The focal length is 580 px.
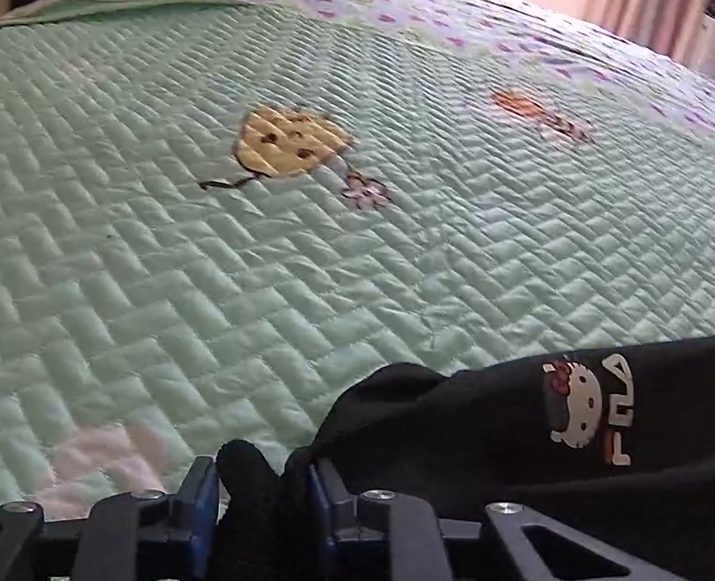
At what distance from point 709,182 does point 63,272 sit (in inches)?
25.61

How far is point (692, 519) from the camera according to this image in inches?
7.27

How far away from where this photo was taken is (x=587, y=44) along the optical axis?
1.033 meters

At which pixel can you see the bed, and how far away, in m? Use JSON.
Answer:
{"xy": [100, 261], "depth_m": 0.244}

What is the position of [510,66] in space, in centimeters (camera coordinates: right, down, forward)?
(20.5, -28.9, 69.7)

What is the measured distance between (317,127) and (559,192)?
18.2 centimetres

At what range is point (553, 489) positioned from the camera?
18.4 cm

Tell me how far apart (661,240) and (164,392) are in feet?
1.250

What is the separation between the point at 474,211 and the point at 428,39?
44.1 cm

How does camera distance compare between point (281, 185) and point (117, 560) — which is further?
point (281, 185)

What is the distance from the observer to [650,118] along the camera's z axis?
2.341 feet

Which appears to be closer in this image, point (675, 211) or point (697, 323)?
point (697, 323)

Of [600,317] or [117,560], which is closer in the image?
[117,560]

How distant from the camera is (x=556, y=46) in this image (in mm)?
897

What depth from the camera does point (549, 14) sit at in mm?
1206

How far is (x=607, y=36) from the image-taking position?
1.241 m

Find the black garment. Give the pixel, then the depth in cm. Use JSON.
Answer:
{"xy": [644, 456], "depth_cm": 21.2}

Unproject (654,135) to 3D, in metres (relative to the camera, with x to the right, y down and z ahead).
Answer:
(0.376, -0.195, 0.641)

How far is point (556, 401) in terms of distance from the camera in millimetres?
204
